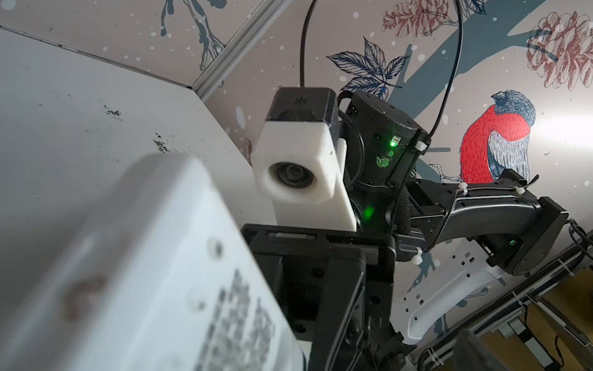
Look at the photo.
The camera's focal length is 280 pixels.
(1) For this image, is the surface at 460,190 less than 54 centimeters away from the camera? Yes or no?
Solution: Yes
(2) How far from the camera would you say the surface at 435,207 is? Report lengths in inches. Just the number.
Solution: 11.2
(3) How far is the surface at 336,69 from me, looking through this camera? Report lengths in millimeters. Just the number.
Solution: 784
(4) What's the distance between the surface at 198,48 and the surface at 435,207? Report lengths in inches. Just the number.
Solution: 30.5
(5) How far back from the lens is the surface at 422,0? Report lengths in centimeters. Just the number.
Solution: 68.6
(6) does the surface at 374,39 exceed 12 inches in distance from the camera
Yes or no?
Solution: Yes
